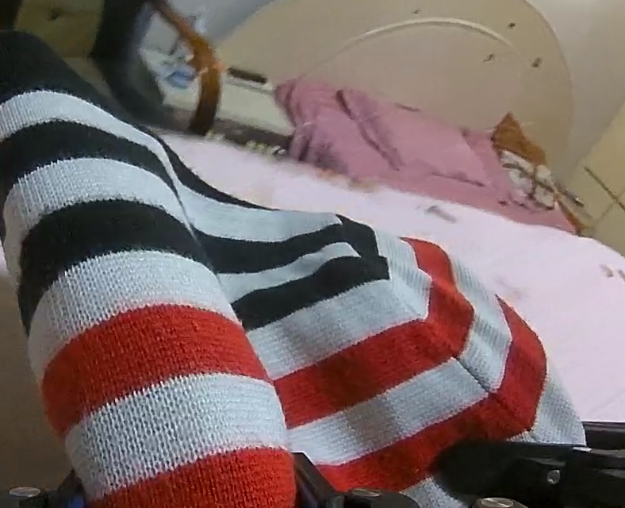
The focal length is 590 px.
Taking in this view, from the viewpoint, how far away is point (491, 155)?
2.39 m

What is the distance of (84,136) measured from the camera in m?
0.15

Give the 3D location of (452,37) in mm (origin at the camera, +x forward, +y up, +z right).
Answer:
(2035, 787, 532)

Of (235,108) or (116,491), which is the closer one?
(116,491)

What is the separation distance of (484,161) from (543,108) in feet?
1.79

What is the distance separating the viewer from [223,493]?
0.332 feet

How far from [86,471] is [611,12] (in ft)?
9.57

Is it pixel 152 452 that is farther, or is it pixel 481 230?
pixel 481 230

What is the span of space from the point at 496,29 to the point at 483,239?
5.552 feet

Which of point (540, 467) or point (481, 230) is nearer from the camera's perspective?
point (540, 467)

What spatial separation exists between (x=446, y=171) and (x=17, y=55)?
1.93 metres

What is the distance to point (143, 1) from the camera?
1286 mm

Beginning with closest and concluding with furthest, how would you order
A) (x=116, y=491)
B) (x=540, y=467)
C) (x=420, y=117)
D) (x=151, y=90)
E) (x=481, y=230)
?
1. (x=116, y=491)
2. (x=540, y=467)
3. (x=481, y=230)
4. (x=151, y=90)
5. (x=420, y=117)

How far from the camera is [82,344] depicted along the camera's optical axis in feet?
0.37

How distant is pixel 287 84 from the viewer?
1855mm

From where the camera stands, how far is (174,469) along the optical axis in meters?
0.10

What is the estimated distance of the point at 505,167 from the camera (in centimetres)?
240.7

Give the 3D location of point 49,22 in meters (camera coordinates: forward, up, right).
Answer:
(1.135, 0.521, -0.543)

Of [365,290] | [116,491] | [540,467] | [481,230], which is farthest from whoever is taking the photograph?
[481,230]

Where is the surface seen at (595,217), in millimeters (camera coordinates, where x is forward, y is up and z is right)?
(3013, 236, 1569)

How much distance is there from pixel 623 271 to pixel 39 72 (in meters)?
1.12

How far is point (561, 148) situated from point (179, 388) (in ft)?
10.10

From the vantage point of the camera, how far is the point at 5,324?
251 millimetres
